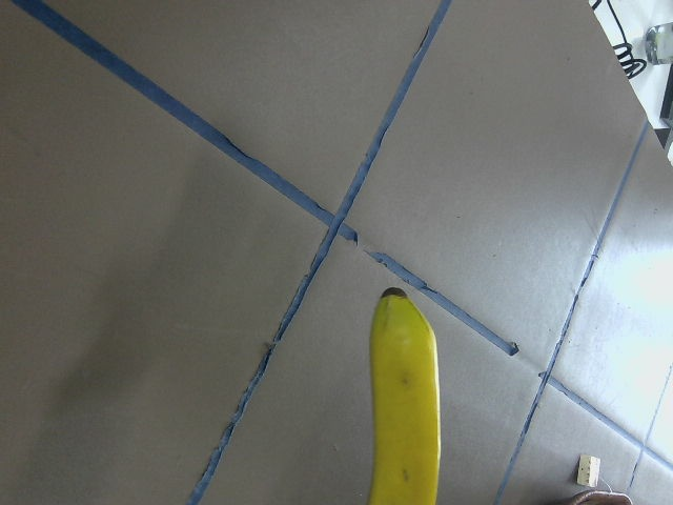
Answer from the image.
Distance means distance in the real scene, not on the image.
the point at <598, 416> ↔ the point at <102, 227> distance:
0.730 m
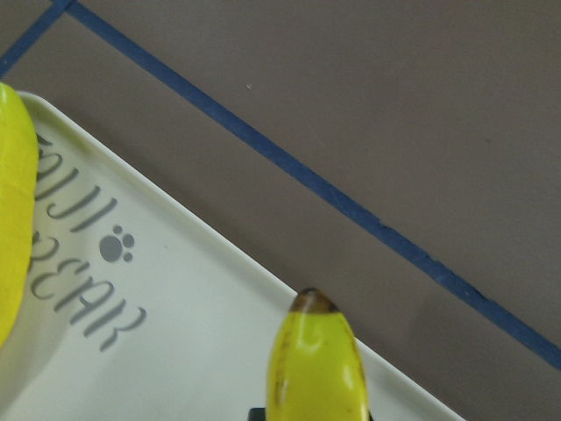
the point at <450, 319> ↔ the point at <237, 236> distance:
0.124 m
